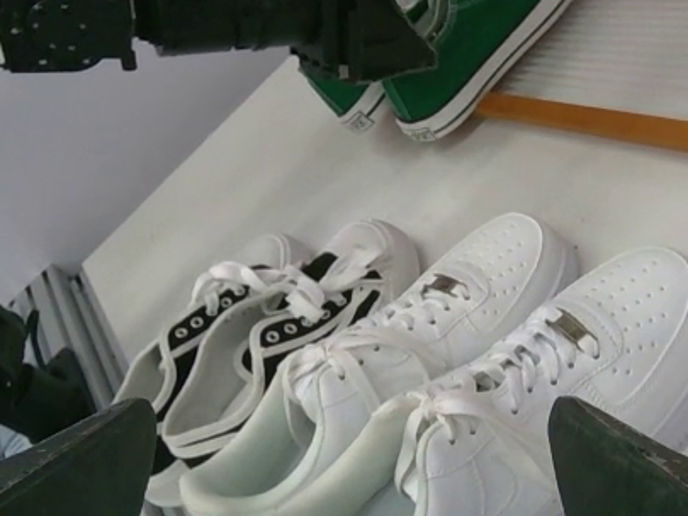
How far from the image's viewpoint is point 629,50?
54.1 centimetres

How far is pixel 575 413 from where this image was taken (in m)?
0.13

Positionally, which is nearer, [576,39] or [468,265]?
[468,265]

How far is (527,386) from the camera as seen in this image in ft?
1.05

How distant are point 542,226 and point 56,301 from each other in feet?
2.08

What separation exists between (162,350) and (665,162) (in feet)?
1.26

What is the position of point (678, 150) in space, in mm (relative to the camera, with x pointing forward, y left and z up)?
(442, -223, 72)

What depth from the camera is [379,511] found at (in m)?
0.35

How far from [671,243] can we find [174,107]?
26.61 inches

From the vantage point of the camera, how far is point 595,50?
1.847 feet

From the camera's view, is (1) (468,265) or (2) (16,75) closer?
(1) (468,265)

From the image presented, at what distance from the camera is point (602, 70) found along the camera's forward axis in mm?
544

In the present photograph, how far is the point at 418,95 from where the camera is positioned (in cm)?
55.2

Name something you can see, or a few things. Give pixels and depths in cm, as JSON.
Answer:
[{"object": "white sneakers", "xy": [537, 369], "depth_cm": 32.6}]

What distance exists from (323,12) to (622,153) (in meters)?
0.23

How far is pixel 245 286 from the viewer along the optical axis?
535 millimetres

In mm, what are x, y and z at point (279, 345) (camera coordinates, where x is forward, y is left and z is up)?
(450, 43, -60)

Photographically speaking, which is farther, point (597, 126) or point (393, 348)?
point (597, 126)
